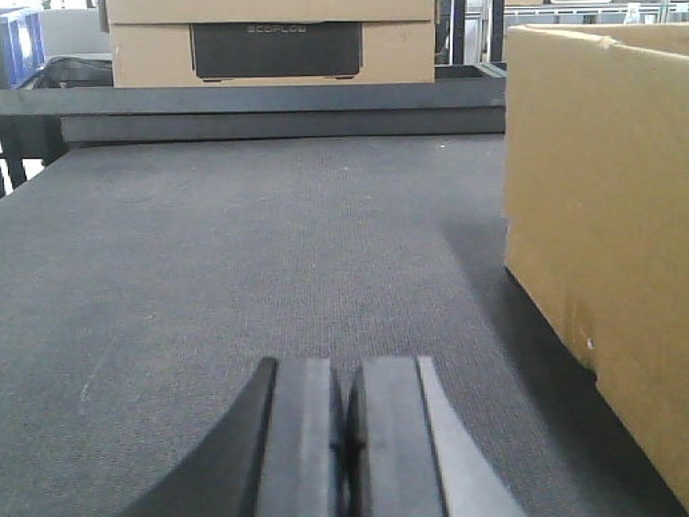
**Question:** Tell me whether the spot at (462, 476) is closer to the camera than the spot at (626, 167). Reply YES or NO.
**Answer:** YES

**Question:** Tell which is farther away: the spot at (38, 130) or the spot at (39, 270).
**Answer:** the spot at (38, 130)

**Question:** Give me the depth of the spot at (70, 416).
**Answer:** 0.367 m

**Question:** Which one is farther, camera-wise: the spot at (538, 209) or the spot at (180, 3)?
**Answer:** the spot at (180, 3)

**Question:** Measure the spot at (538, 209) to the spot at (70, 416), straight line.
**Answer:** 0.312 m

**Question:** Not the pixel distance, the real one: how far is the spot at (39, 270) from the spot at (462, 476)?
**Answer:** 0.549 m

